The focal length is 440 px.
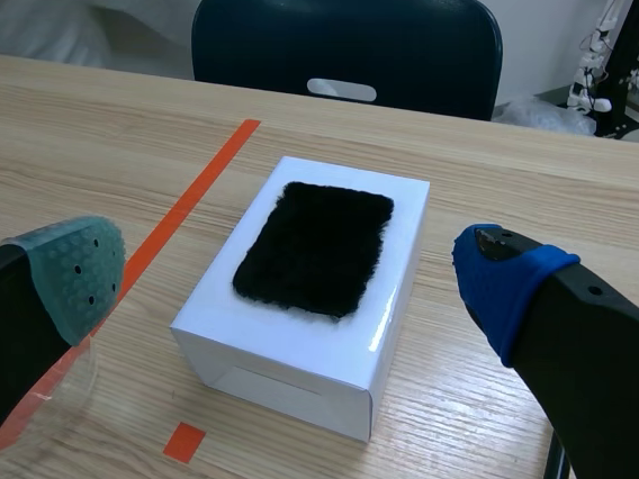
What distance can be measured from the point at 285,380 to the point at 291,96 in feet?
1.26

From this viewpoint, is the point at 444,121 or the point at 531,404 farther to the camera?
the point at 444,121

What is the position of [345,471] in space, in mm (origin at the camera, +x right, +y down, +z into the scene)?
(15, 134, 256)

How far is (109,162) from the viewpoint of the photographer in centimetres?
46.5

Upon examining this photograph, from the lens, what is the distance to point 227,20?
61.0 centimetres

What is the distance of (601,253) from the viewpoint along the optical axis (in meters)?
0.34

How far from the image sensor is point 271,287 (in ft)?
0.80

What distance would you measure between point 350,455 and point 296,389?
6.1 centimetres

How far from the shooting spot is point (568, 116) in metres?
1.53

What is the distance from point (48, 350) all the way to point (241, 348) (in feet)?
0.45

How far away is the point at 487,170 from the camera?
418mm

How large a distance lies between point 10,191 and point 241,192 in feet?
0.78

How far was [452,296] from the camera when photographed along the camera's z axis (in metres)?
0.33

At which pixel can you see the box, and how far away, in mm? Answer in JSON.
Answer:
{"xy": [299, 358], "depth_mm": 220}

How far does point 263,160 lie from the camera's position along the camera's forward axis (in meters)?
0.45

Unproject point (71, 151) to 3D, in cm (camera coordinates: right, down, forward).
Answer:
(-27.2, -9.7, 48.2)

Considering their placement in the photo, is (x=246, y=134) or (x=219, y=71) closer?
(x=246, y=134)

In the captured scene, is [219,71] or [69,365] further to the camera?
[219,71]
